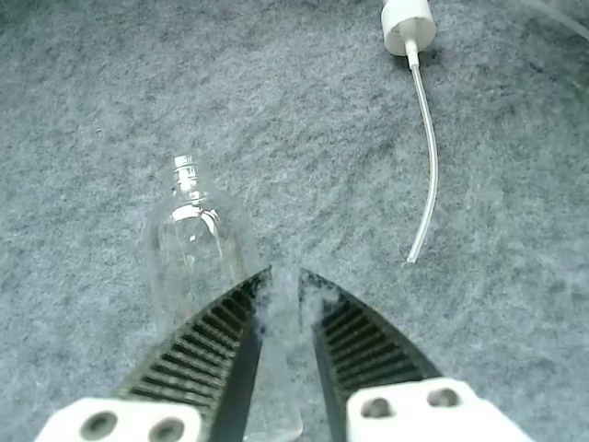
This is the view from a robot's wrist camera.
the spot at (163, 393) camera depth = 8.4 centimeters
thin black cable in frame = no
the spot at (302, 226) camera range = 18.0 centimeters
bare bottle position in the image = (198, 235)
